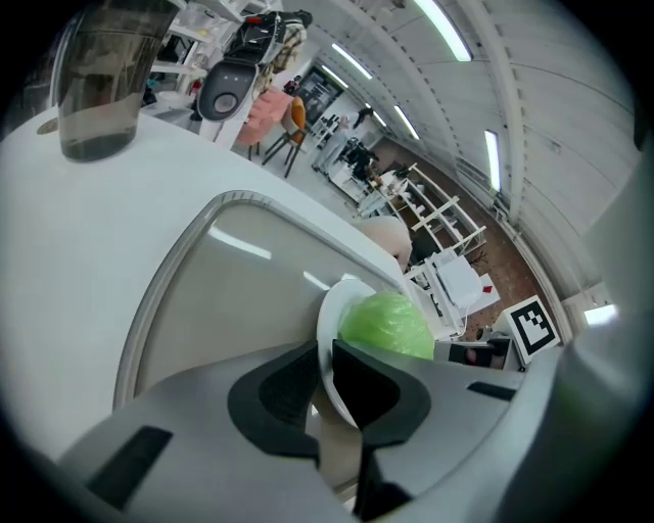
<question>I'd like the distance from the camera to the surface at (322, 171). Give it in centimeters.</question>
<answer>It's 312.3 centimeters away.</answer>
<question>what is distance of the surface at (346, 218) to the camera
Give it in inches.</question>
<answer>Somewhere near 104.4 inches.</answer>
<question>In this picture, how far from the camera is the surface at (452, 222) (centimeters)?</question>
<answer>Maybe 288.2 centimeters.</answer>
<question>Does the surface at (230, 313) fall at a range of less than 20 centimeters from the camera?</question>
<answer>yep</answer>
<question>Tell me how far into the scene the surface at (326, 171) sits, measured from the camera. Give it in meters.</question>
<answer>It's roughly 3.149 meters from the lens.</answer>
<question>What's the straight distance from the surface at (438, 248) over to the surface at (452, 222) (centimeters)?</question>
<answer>Roughly 82.8 centimeters.</answer>
